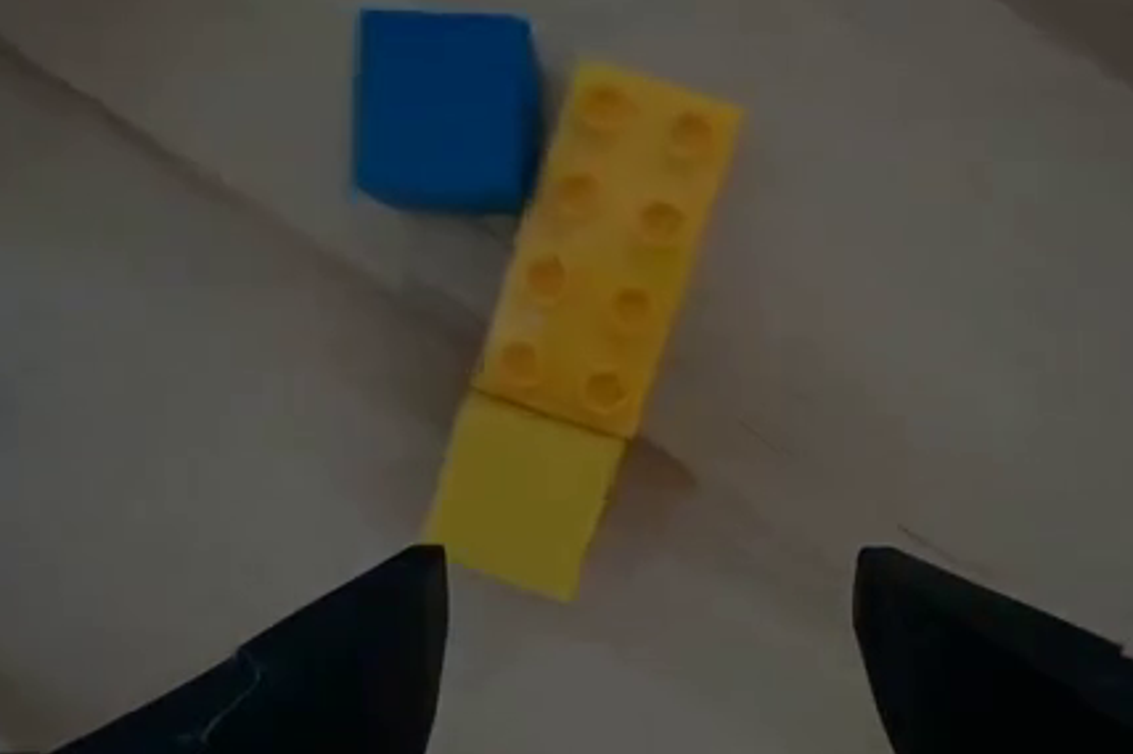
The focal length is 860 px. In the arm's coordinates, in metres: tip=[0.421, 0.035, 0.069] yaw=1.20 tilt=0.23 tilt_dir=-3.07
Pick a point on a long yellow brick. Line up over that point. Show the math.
Long yellow brick: at (610, 250)
Where the gripper would land: (660, 464)
Error right in the image ≈ -0.011 m
Error up in the image ≈ 0.044 m
Image right, in the arm's axes = (cos(yaw), sin(yaw)) = (cos(1.20), sin(1.20)) = (0.362, 0.932)
Image up, in the arm's axes = (-sin(yaw), cos(yaw)) = (-0.932, 0.362)
Move = error right * image right + error up * image up = -0.011 * (0.362, 0.932) + 0.044 * (-0.932, 0.362) = (-0.045, 0.006) m
New position = tip + move = (0.421, 0.035) + (-0.045, 0.006) = (0.376, 0.041) m
Distance to move = sqrt((-0.045)^2 + 0.006^2) = 0.045 m
Lined up before moving (within 0.02 m)? 0.045 >= 0.02, so no
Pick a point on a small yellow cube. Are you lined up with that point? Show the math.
Small yellow cube: at (528, 490)
Where the gripper would land: (660, 464)
Error right in the image ≈ -0.024 m
Error up in the image ≈ 0.000 m
Image right, in the arm's axes = (cos(yaw), sin(yaw)) = (cos(1.20), sin(1.20)) = (0.362, 0.932)
Image up, in the arm's axes = (-sin(yaw), cos(yaw)) = (-0.932, 0.362)
Move = error right * image right + error up * image up = -0.024 * (0.362, 0.932) + 0.000 * (-0.932, 0.362) = (-0.009, -0.022) m
New position = tip + move = (0.421, 0.035) + (-0.009, -0.022) = (0.412, 0.013) m
Distance to move = sqrt((-0.009)^2 + (-0.022)^2) = 0.024 m
Lined up (within 0.02 m)? 0.024 >= 0.02, so no
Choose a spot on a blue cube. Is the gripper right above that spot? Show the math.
Blue cube: at (443, 146)
Where the gripper would land: (660, 464)
Error right in the image ≈ -0.039 m
Error up in the image ≈ 0.061 m
Image right, in the arm's axes = (cos(yaw), sin(yaw)) = (cos(1.20), sin(1.20)) = (0.362, 0.932)
Image up, in the arm's axes = (-sin(yaw), cos(yaw)) = (-0.932, 0.362)
Move = error right * image right + error up * image up = -0.039 * (0.362, 0.932) + 0.061 * (-0.932, 0.362) = (-0.071, -0.014) m
New position = tip + move = (0.421, 0.035) + (-0.071, -0.014) = (0.350, 0.021) m
Distance to move = sqrt((-0.071)^2 + (-0.014)^2) = 0.072 m
Lined up (within 0.02 m)? 0.072 >= 0.02, so no
